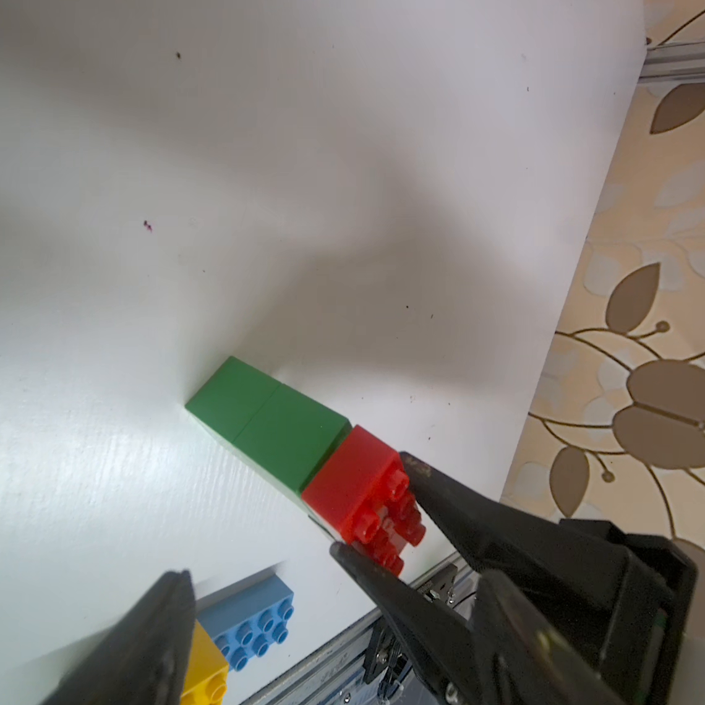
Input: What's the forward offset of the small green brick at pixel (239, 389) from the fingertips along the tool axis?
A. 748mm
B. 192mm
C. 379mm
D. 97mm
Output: D.
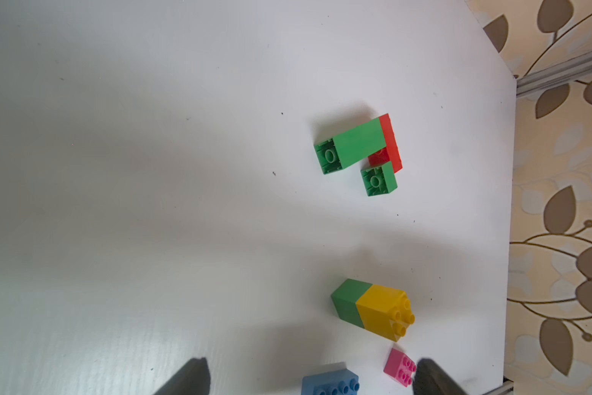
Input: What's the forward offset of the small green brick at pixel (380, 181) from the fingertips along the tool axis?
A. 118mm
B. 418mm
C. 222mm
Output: C.
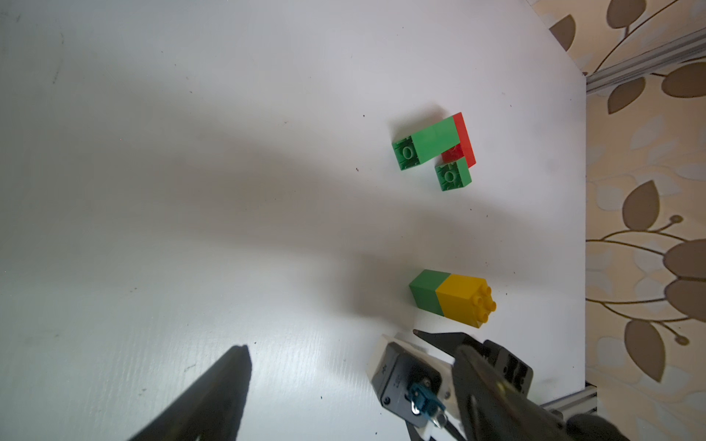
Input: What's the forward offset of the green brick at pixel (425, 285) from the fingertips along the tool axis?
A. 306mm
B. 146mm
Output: B.
